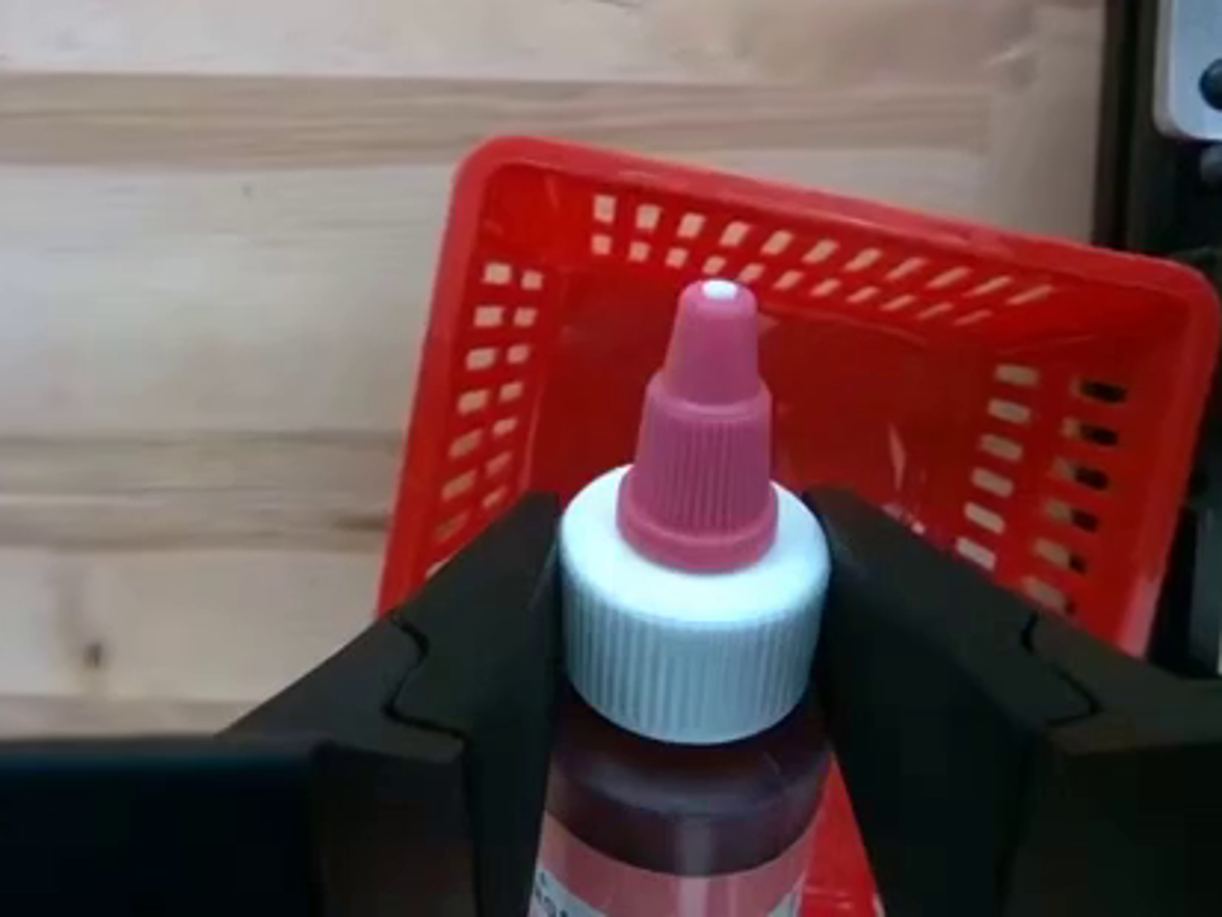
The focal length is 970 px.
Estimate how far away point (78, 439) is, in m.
0.20
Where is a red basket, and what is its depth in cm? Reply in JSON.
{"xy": [971, 415], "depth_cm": 19.6}
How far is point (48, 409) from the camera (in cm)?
20.2
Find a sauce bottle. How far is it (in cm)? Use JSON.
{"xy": [690, 593], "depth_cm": 9.0}
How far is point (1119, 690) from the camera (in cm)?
6.3
